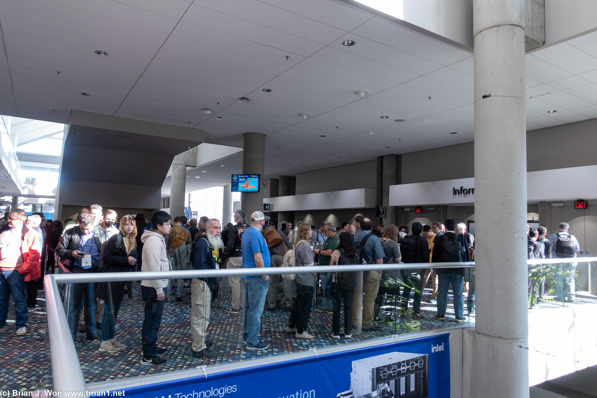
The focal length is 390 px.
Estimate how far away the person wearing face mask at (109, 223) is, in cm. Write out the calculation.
Edges: (106, 210), (110, 237)
Real span ~ 36.4 cm
Span in pixels = sqrt((110 - 106)**2 + (237 - 210)**2) = 27 px
Depth = focal length * real span / span in pixels = 390 * 36.4 / 27 = 525.8 cm
